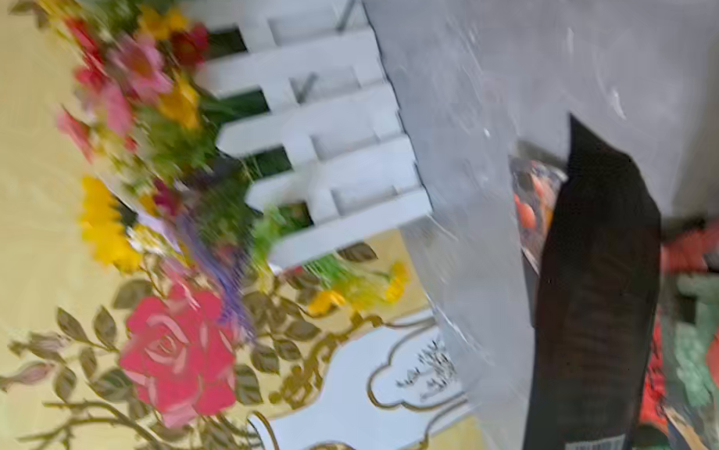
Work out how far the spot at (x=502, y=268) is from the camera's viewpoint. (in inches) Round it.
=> 12 inches
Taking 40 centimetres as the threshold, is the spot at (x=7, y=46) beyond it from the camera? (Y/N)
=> Y
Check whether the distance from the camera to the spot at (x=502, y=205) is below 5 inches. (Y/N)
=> N
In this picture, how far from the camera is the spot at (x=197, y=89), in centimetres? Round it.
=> 38 centimetres
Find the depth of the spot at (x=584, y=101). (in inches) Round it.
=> 7 inches
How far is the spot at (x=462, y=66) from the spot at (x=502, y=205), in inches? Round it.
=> 3 inches
